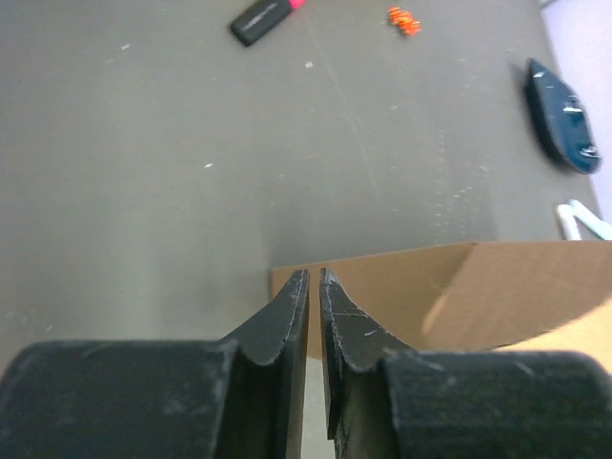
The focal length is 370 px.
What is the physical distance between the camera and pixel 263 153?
32.0 cm

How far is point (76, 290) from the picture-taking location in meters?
0.228

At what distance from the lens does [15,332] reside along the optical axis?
20.8cm

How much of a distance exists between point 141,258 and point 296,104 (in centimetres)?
19.8

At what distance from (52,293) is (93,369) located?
0.765 ft

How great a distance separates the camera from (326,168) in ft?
1.154

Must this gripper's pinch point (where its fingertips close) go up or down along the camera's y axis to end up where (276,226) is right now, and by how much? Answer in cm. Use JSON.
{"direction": "up", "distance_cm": 2.3}

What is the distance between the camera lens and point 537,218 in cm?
53.7

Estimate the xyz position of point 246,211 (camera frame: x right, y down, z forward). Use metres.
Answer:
(-0.052, -0.015, 0.299)

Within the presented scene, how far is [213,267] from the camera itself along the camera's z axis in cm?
27.6

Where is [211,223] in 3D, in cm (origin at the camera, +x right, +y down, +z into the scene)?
(-7.5, -0.5, 28.2)

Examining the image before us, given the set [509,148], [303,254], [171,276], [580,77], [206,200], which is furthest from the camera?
[580,77]

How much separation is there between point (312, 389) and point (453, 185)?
0.292m

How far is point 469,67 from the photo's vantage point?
0.533 meters

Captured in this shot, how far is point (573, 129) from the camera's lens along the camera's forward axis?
0.628 metres

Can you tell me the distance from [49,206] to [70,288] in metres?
0.053

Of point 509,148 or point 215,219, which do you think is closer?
point 215,219

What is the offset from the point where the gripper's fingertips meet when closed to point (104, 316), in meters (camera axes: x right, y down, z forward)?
(-0.130, 0.035, 0.083)

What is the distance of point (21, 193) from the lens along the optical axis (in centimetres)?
22.4

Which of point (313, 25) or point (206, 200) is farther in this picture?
point (313, 25)

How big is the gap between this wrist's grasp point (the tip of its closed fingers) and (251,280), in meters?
0.148

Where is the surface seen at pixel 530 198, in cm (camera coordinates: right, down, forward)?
(31.8, -4.6, 53.8)

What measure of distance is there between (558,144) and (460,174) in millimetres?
264

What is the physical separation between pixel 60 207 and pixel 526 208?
54.8 cm

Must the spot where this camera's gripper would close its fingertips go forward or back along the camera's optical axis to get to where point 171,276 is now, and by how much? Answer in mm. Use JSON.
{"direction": "forward", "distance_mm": 109}

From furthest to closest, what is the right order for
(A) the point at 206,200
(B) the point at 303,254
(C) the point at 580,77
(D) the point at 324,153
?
(C) the point at 580,77, (D) the point at 324,153, (B) the point at 303,254, (A) the point at 206,200

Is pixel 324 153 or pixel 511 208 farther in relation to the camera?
pixel 511 208
